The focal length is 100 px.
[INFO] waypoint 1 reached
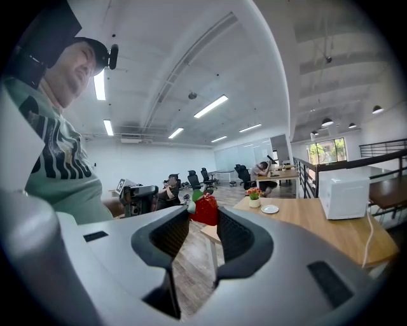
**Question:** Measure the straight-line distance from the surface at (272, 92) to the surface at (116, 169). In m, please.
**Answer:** 7.43m

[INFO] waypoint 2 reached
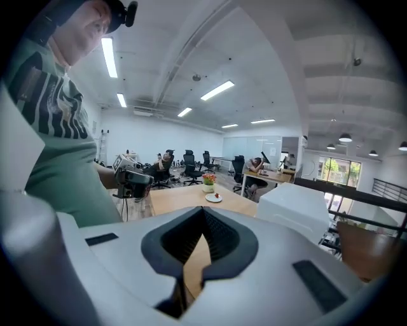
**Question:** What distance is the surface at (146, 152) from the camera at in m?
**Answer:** 4.75m

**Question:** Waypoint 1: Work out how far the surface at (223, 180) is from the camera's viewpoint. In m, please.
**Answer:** 6.31m

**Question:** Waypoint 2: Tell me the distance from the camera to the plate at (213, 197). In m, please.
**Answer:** 0.86m

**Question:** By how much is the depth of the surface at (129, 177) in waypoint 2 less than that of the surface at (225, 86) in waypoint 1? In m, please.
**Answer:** 2.33m

